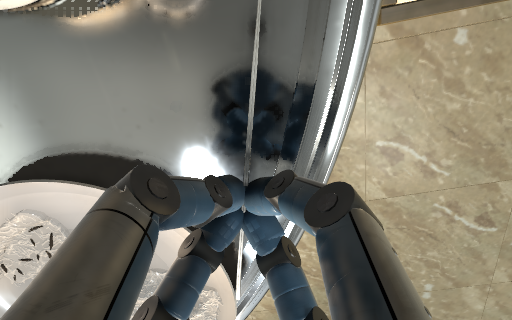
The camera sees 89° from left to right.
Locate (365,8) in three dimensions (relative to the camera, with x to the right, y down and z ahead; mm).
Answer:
(59, -81, 140)

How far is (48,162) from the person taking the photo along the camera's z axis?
7.21 inches

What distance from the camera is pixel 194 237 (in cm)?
12.6

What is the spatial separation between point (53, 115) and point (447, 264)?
1577 millimetres

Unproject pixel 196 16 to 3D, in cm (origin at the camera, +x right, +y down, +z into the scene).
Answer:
(-3.3, -7.9, 14.5)

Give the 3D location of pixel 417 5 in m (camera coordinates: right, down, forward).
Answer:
(0.247, -0.237, 0.402)

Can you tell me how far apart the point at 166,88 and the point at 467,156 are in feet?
3.952

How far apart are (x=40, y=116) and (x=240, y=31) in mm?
139

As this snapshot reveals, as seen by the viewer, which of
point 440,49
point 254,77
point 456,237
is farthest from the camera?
point 456,237

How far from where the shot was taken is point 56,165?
0.184m

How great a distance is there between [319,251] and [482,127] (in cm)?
120.3

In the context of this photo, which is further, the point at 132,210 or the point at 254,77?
the point at 254,77

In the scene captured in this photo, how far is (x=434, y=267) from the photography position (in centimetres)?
124.6

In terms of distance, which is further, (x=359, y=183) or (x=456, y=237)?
(x=456, y=237)

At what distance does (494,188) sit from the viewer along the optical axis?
3.480ft

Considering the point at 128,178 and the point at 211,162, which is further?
the point at 211,162

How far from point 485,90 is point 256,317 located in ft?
4.685

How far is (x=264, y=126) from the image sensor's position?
17.2cm

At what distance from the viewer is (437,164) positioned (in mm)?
1016

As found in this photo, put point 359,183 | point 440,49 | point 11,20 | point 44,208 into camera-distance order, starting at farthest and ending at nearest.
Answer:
point 359,183, point 440,49, point 44,208, point 11,20

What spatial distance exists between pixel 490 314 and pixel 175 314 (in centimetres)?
196.2

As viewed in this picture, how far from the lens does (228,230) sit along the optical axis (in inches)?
5.00

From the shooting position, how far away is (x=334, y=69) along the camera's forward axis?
154 millimetres
